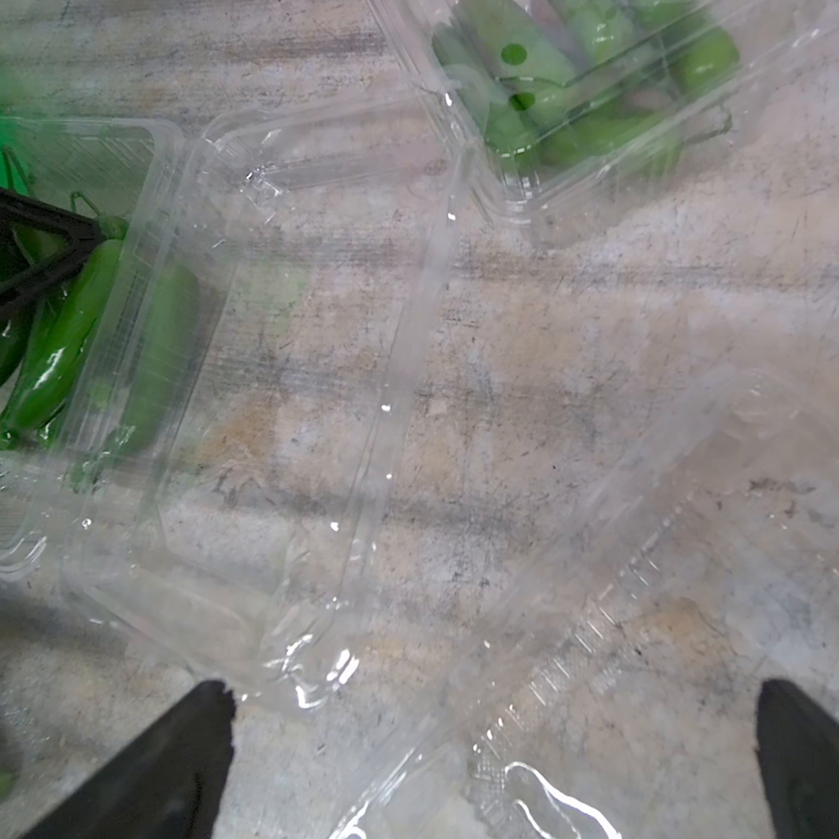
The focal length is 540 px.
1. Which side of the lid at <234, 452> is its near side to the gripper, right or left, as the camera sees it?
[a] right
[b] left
[a]
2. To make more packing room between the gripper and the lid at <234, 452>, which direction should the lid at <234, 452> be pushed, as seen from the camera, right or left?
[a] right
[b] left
[b]
